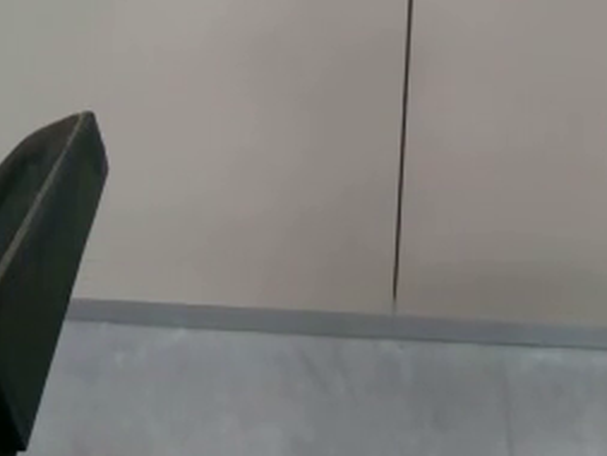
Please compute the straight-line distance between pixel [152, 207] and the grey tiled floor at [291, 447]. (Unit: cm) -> roughly 29.0 cm
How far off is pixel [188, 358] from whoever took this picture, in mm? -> roughly 867 mm
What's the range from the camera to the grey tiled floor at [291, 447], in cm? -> roughly 80.4 cm
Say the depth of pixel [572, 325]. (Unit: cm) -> roughly 76.0 cm
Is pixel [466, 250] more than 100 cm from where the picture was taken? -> no
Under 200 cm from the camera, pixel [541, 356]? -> yes
